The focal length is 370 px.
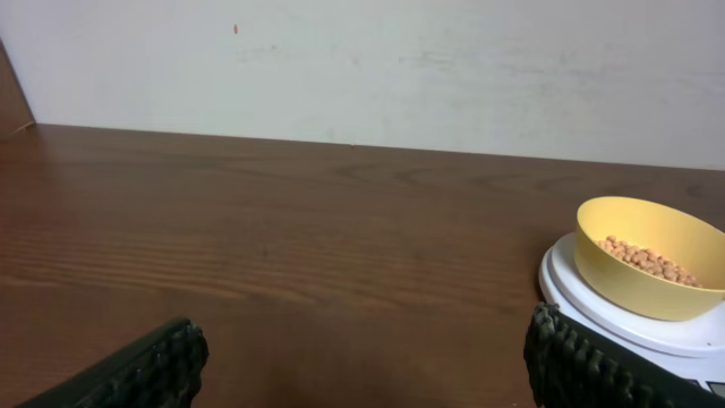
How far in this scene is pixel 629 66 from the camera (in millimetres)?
542

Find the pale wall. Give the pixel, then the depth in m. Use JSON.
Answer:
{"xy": [395, 57], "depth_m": 0.539}

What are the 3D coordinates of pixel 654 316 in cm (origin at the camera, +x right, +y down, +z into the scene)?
(21.5, 8.3, 27.1)

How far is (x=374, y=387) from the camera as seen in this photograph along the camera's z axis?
0.829 feet

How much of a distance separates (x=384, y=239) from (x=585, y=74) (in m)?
0.416

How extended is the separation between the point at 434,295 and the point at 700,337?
0.194 meters

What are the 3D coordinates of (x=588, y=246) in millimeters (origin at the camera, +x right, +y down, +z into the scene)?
(173, 32, 284)

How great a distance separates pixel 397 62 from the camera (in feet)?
1.781

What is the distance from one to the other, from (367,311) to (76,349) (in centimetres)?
21.4

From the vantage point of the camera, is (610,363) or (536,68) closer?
(610,363)

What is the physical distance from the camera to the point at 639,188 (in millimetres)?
548

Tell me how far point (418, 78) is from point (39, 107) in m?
0.603

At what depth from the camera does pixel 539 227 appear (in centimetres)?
44.0

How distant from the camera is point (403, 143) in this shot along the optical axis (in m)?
0.609

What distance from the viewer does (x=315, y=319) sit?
300mm

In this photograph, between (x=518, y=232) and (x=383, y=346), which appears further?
(x=518, y=232)

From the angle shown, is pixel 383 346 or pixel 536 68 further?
pixel 536 68

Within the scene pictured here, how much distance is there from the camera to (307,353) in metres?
0.272
